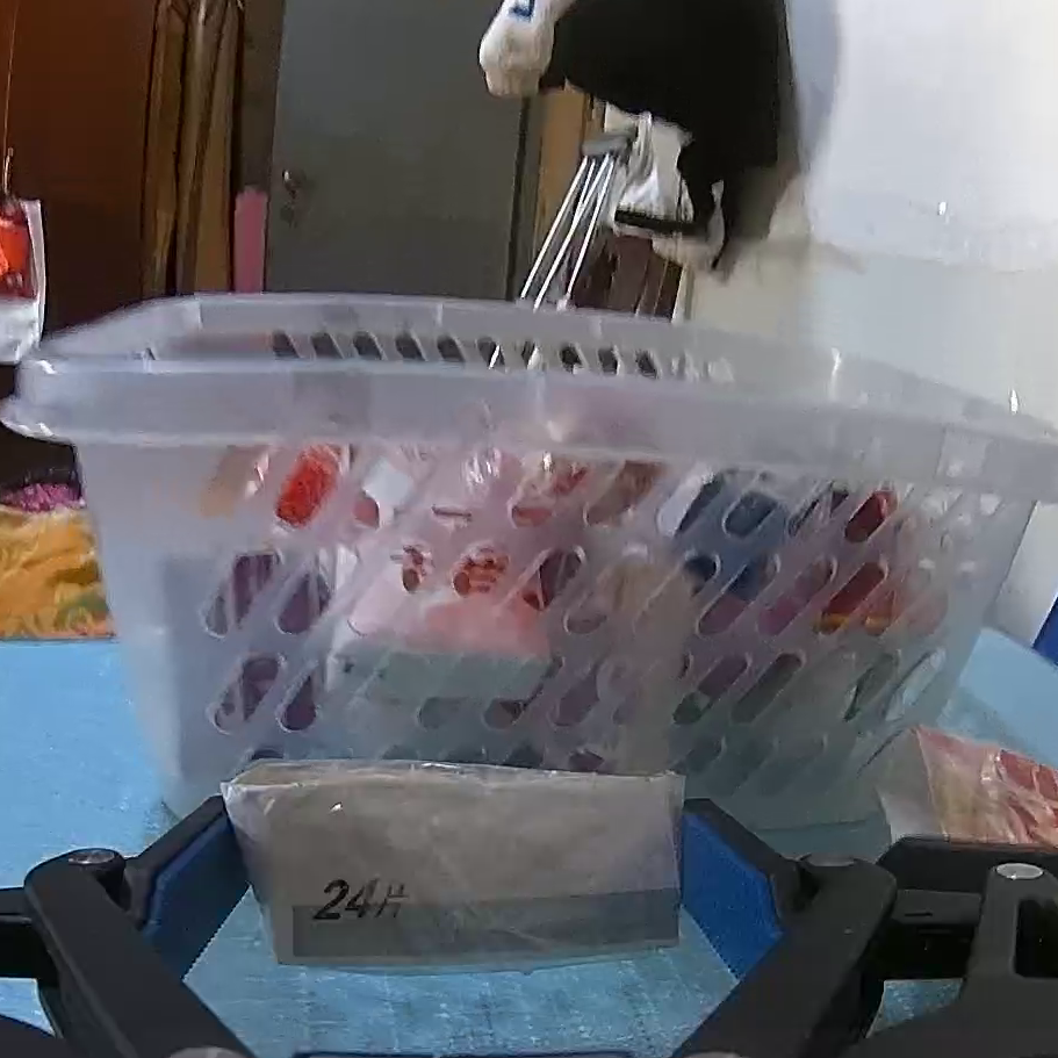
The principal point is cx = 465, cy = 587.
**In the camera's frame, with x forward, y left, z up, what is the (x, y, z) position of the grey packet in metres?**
(0.131, 0.000, -0.038)

